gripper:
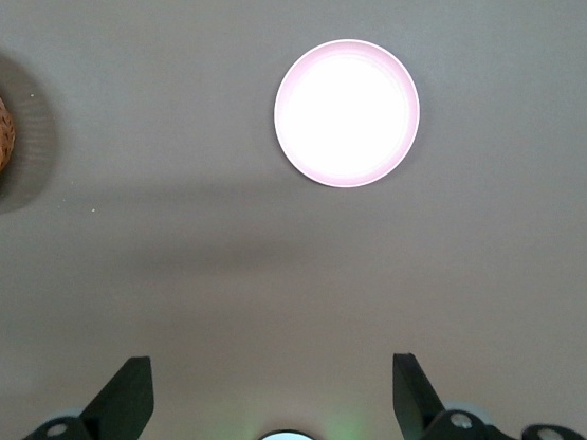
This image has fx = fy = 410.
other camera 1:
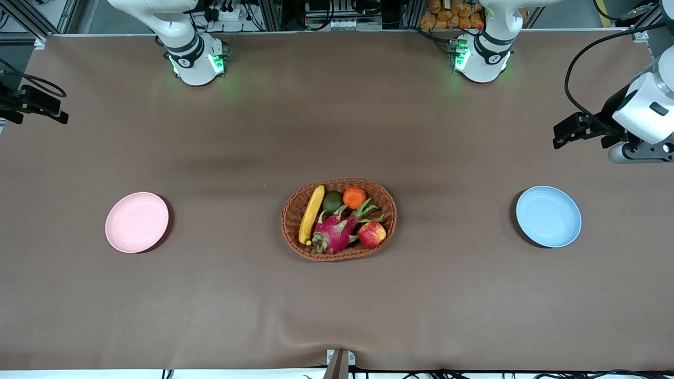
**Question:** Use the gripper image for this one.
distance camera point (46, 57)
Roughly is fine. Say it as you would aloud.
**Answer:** fifty-eight centimetres

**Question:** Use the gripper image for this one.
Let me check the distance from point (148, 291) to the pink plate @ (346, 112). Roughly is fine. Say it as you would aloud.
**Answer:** forty-one centimetres

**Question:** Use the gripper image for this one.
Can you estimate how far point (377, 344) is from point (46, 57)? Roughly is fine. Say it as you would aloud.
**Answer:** sixty-six centimetres

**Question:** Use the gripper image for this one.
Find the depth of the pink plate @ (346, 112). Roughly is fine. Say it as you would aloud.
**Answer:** fifty-six centimetres

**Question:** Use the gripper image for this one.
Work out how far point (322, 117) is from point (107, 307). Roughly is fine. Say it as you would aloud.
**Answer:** forty-six centimetres

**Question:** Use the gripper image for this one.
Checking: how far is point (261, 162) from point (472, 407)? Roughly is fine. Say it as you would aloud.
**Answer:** fifty-three centimetres

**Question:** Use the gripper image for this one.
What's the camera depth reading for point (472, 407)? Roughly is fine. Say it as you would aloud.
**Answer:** sixty-eight centimetres

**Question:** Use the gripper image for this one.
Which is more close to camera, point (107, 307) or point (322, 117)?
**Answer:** point (322, 117)

